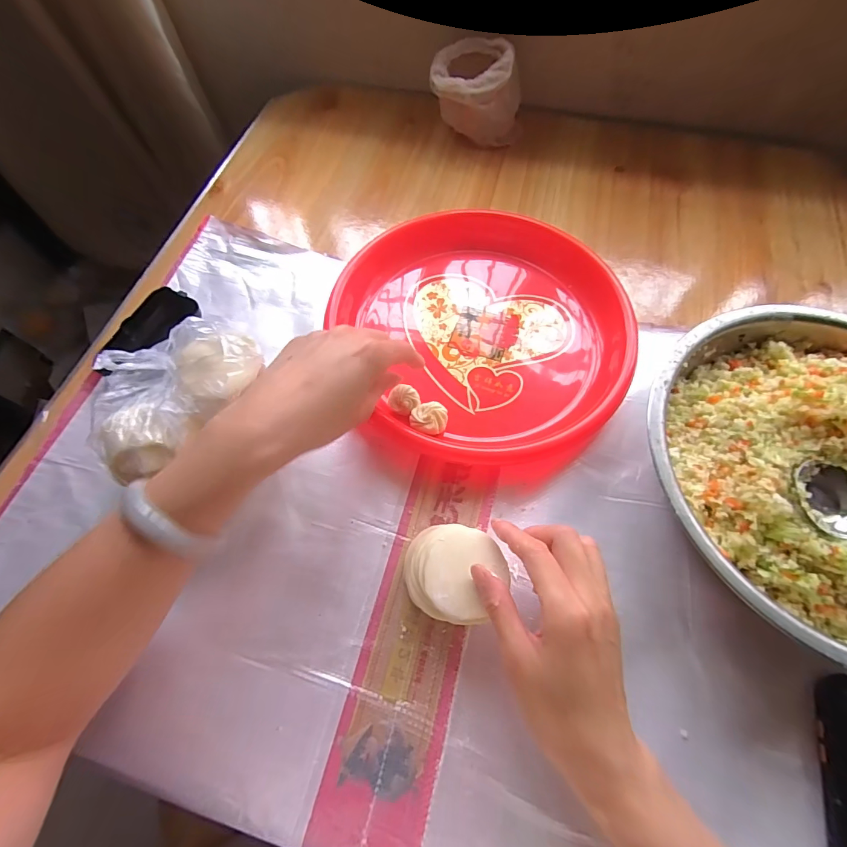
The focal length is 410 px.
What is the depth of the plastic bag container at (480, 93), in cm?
54.0
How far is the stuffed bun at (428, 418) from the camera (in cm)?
37.4
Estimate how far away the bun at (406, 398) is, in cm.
37.8
